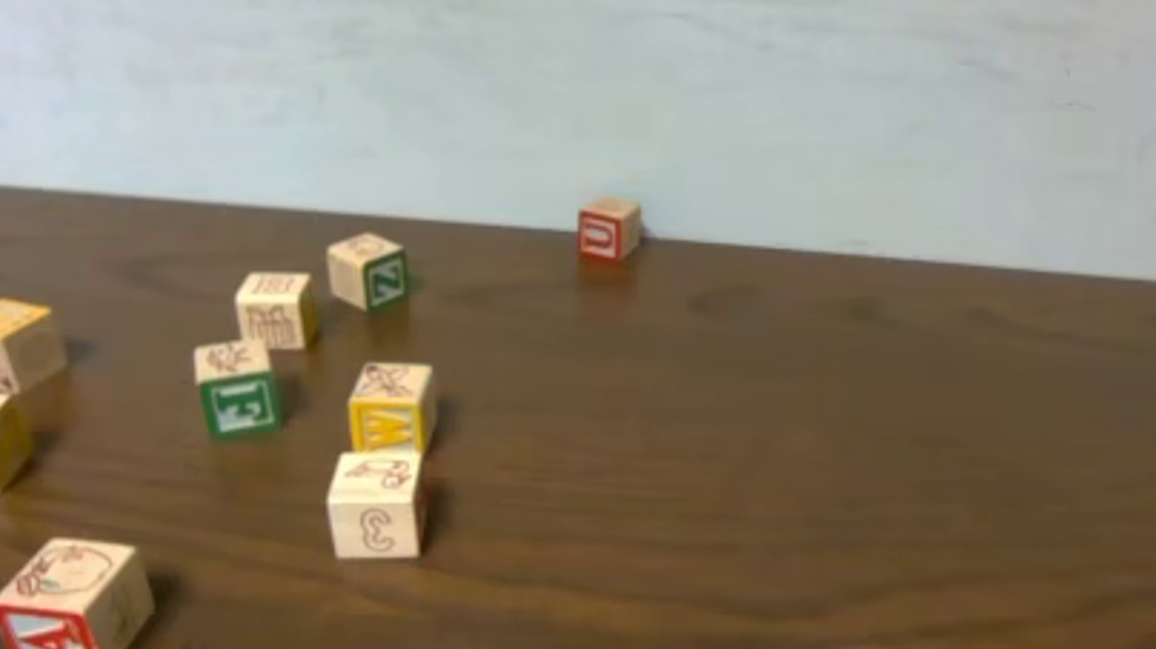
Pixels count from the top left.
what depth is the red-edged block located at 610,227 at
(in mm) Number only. 560
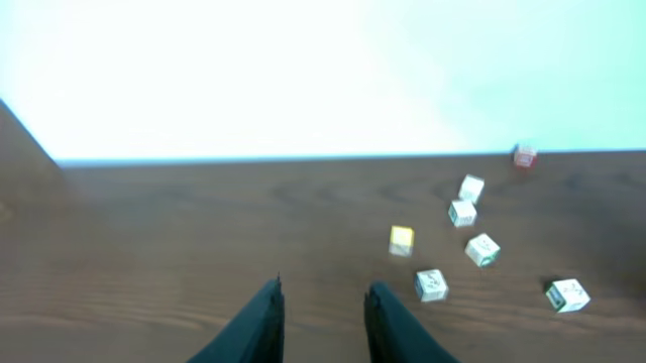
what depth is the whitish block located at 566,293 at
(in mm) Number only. 410
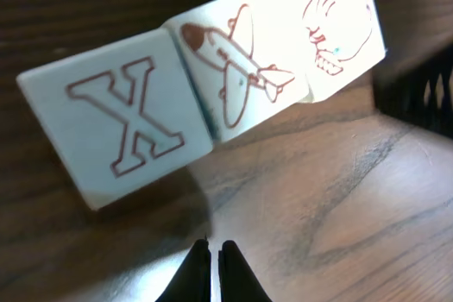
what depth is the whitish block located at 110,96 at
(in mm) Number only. 54
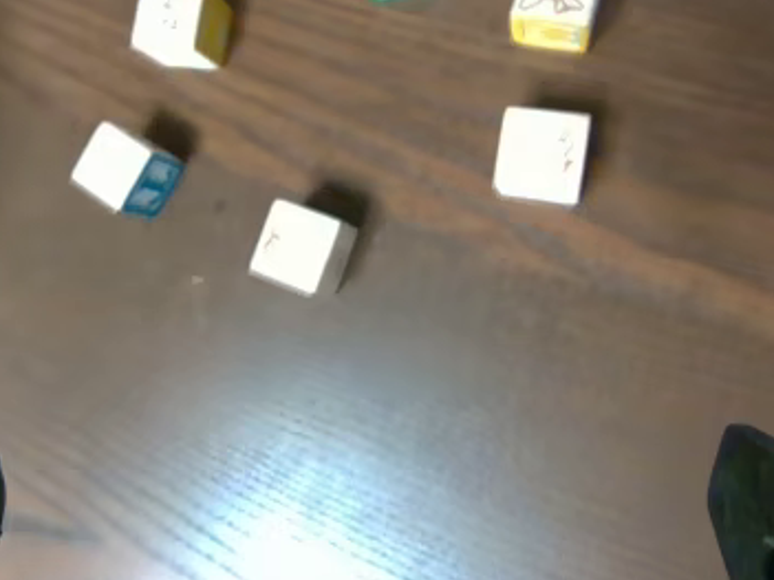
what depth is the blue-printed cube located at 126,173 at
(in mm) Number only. 307
